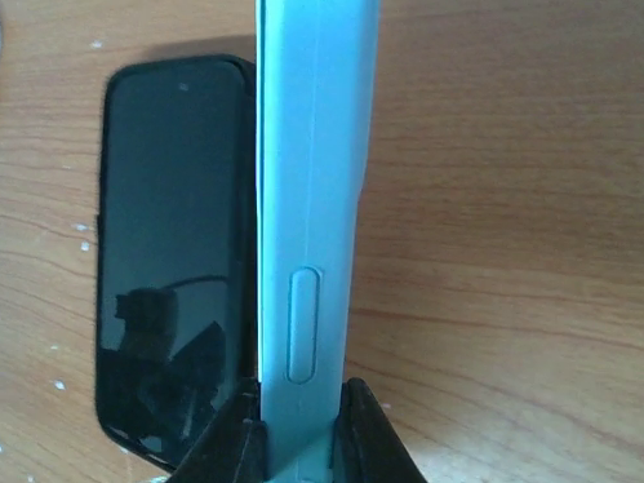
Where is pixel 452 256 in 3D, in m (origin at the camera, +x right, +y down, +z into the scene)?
(0.037, 0.004, 0.145)

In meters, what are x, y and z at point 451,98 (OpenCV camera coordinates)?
(0.036, -0.040, 0.143)

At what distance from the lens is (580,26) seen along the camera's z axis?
0.13 meters

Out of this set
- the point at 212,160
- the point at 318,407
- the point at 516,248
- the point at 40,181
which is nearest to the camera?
the point at 318,407

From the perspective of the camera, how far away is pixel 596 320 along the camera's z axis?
129 millimetres

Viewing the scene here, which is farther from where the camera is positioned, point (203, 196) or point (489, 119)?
point (203, 196)

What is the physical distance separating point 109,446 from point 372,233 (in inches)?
6.26

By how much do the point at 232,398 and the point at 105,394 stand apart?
0.15m

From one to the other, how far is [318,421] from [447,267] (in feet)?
0.26

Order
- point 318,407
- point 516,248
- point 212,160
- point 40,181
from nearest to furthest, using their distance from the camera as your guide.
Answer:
point 318,407, point 516,248, point 212,160, point 40,181

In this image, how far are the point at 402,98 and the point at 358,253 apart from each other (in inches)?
1.91

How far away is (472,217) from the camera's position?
142mm

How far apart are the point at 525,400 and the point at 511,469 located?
2.0 centimetres

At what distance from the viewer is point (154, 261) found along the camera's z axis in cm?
18.5

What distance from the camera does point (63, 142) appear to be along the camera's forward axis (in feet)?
0.74

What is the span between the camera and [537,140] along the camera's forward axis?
13.3cm

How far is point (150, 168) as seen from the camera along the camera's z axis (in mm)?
183

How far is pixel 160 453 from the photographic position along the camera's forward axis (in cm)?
18.9

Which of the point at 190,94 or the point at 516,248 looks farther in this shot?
the point at 190,94

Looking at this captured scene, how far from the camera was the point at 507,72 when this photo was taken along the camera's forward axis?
0.443ft

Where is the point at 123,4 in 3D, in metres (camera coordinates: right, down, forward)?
(-0.084, -0.100, 0.204)

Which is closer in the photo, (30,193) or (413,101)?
(413,101)

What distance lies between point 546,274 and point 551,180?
2.4 centimetres
